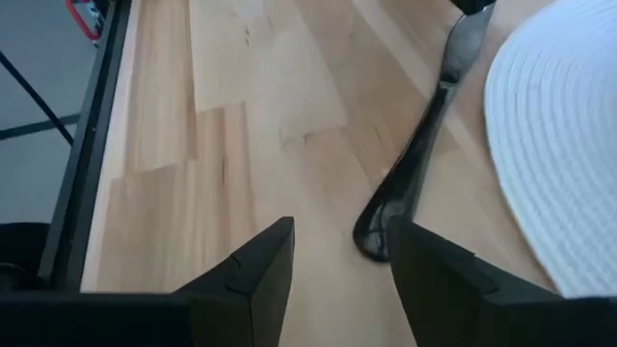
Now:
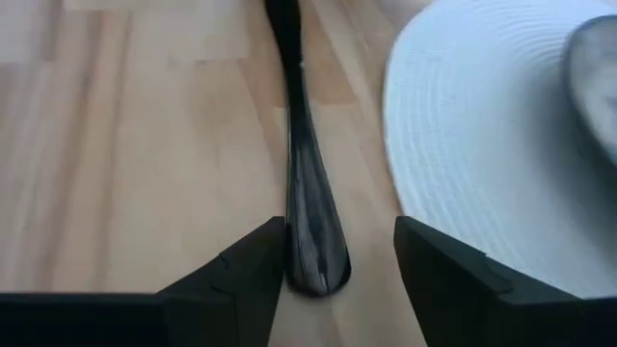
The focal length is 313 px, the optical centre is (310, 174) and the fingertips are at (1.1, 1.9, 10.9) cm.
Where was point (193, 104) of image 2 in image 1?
[308, 176]
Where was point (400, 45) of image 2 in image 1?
[493, 79]
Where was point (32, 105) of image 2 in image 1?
[189, 198]
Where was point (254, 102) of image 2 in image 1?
[362, 166]
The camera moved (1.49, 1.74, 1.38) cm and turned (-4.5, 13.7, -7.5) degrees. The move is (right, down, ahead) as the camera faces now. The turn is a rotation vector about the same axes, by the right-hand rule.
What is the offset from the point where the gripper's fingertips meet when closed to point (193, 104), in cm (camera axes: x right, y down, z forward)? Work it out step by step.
In image 1: (308, 176)
Lens distortion: small
Corrected for the turn = (308, 176) rotated by (4.5, -13.7, 7.5) degrees = (233, 146)
Shift in y = 146 − 104 = 42 px
Pixels from centre = 146 − 174 = -28 px
Depth = (focal length × move down − pixels from centre × move ahead) ÷ shift = (313 × 1.74 − (-28) × 1.38) ÷ 42 = (544.62 − (-38.64)) ÷ 42 = 583.26 ÷ 42 = 13.9 cm
Right of the camera = (x − centre x) × depth ÷ focal length = (193 − 310) × 13.9 ÷ 313 = -5.2 cm
Down from the camera = (y − centre y) × depth ÷ focal length = (104 − 174) × 13.9 ÷ 313 = -3.1 cm
From the fingertips = (right, down, depth) − fingertips = (-5.2, -3.1, 13.9) − (1.1, 1.9, 10.9) = (-6.3, -5.0, 3.0) cm
Between the fingers? no
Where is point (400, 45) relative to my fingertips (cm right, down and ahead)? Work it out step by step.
In image 1: (493, 79)
Lens distortion: small
Corrected for the turn = (493, 79) rotated by (4.5, -13.7, 7.5) degrees = (417, 81)
Shift in y = 81 − 45 = 36 px
Pixels from centre = 81 − 174 = -93 px
Depth = (focal length × move down − pixels from centre × move ahead) ÷ shift = (313 × 1.74 − (-93) × 1.38) ÷ 36 = (544.62 − (-128.34)) ÷ 36 = 672.96 ÷ 36 = 18.7 cm
Right of the camera = (x − centre x) × depth ÷ focal length = (400 − 310) × 18.7 ÷ 313 = 5.4 cm
Down from the camera = (y − centre y) × depth ÷ focal length = (45 − 174) × 18.7 ÷ 313 = -7.7 cm
From the fingertips = (right, down, depth) − fingertips = (5.4, -7.7, 18.7) − (1.1, 1.9, 10.9) = (4.3, -9.6, 7.8) cm
Between the fingers? no
